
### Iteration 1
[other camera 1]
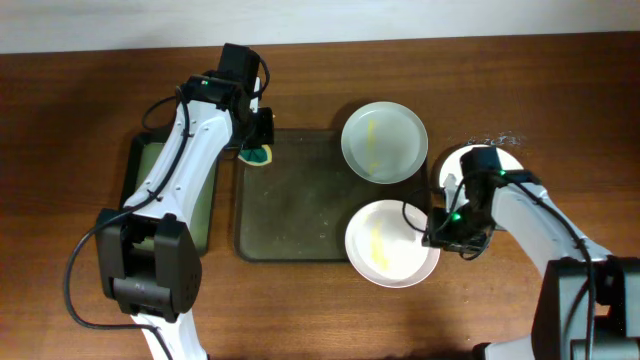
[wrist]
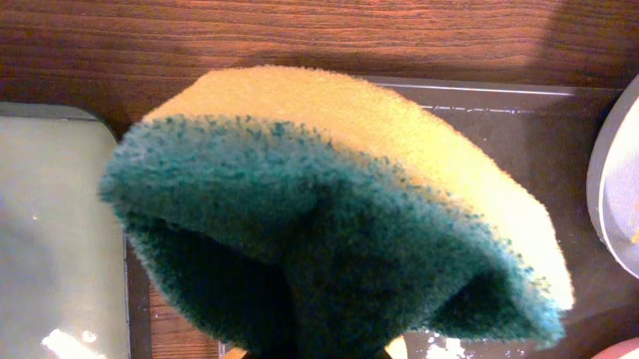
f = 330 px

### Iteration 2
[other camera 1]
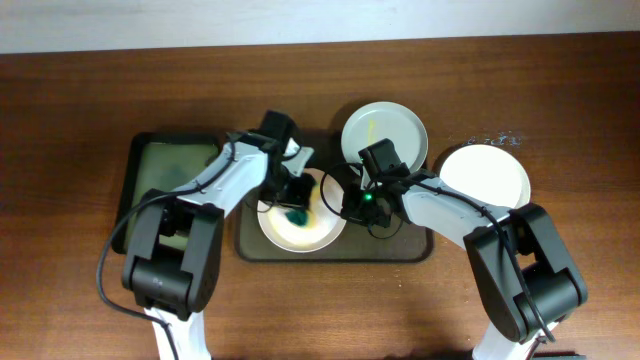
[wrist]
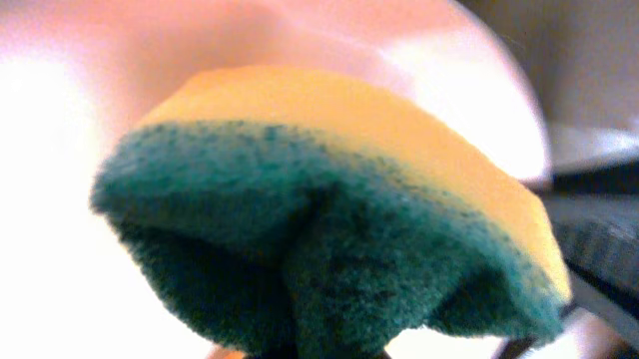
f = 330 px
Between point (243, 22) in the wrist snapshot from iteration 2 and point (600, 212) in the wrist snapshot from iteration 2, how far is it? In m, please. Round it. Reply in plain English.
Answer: I get 0.12 m.
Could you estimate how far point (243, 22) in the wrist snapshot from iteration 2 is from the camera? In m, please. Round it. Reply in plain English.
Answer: Its depth is about 0.08 m.
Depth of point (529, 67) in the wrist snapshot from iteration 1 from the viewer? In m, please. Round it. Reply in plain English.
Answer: Looks like 0.21 m.
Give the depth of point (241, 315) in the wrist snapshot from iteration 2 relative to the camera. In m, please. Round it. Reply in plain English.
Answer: That's 0.08 m.
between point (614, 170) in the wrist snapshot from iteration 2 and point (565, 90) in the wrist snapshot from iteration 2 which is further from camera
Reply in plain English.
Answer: Point (565, 90) in the wrist snapshot from iteration 2 is farther.
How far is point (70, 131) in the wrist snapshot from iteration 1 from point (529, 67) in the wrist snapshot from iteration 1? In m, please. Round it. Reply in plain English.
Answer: 0.29 m
